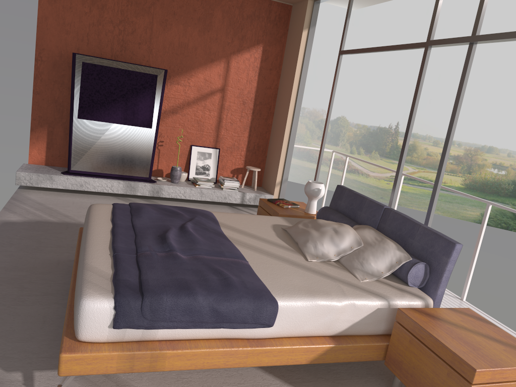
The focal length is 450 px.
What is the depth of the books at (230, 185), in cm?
683.6
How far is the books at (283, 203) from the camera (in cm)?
503.1
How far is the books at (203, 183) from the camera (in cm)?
672.2
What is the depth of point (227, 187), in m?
6.842
